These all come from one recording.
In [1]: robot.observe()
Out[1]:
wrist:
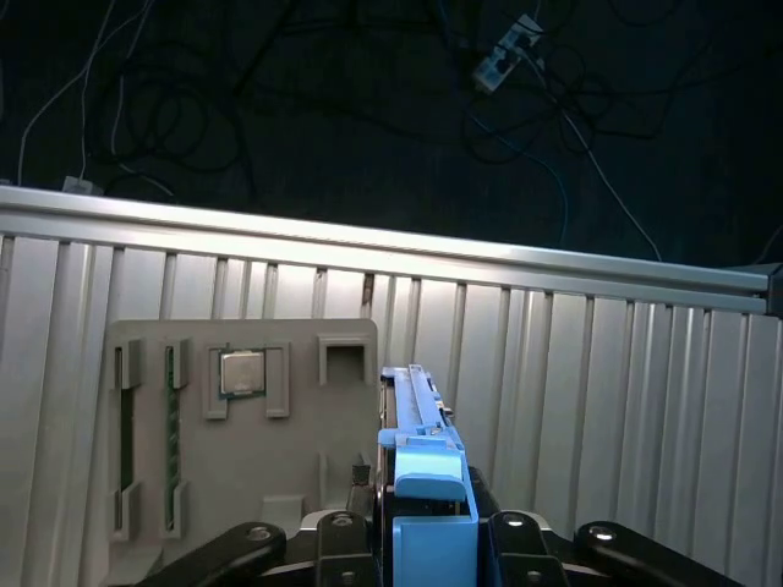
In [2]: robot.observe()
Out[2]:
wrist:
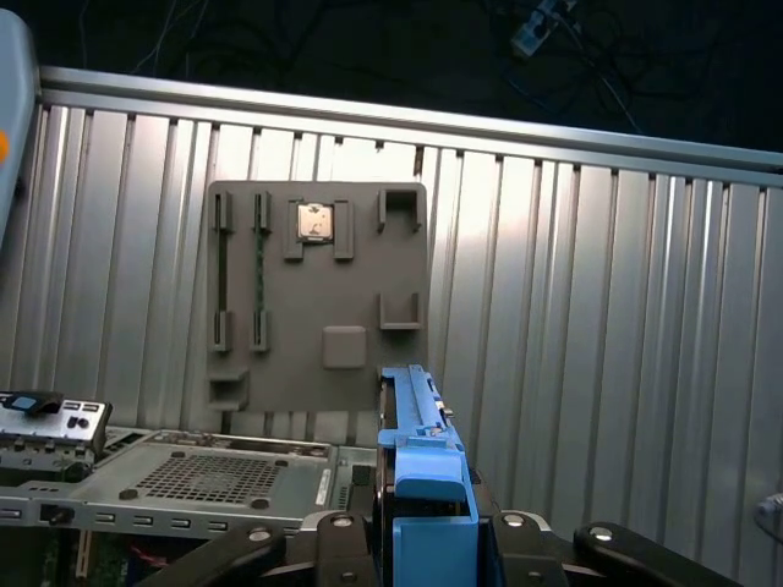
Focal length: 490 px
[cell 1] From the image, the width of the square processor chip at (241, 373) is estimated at 3.3 centimetres.
